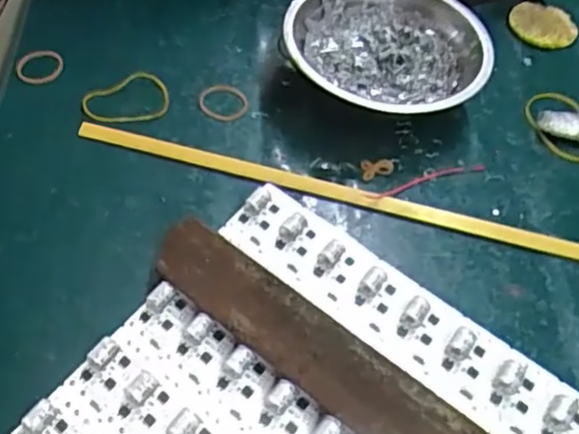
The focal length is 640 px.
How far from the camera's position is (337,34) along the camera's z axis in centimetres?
44.8

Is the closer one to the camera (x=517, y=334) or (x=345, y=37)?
(x=517, y=334)

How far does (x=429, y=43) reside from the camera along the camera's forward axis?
440mm

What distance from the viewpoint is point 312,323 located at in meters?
0.306

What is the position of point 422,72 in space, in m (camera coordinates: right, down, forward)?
(0.087, -0.097, 0.439)

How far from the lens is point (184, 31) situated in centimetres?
45.4

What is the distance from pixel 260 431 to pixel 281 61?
249 mm

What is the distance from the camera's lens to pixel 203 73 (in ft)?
1.406

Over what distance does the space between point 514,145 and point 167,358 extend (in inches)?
10.00

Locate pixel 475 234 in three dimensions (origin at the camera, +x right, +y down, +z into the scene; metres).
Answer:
(0.103, 0.009, 0.381)

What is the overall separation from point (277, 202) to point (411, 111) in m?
0.095

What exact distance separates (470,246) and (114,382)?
0.681ft

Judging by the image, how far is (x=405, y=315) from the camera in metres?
0.338

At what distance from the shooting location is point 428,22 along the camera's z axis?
0.438m

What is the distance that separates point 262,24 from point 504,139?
0.181 m

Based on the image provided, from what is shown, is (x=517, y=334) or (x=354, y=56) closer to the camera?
(x=517, y=334)

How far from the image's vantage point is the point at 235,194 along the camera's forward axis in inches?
14.58

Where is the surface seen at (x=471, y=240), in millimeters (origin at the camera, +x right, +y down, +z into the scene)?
(101, 12, 379)

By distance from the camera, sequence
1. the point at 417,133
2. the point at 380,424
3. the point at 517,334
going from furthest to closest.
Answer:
the point at 417,133, the point at 517,334, the point at 380,424

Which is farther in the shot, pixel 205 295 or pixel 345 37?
pixel 345 37

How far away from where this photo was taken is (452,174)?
0.401 metres

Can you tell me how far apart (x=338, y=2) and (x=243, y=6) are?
0.240 feet

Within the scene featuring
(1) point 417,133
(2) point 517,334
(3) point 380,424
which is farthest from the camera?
(1) point 417,133
